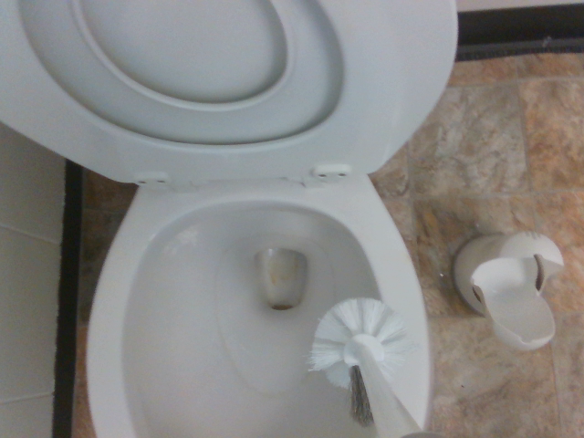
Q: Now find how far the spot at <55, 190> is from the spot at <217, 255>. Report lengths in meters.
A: About 0.39 m, straight-line.
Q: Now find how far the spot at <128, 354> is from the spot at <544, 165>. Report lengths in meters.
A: About 0.73 m, straight-line.
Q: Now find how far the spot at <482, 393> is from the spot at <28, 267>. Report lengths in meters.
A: About 0.74 m, straight-line.
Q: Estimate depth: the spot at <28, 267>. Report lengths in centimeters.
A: I'd estimate 88 cm.
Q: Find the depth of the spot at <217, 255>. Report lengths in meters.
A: The spot at <217, 255> sits about 0.76 m away.
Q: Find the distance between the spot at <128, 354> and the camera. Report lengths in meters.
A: Close to 0.61 m.
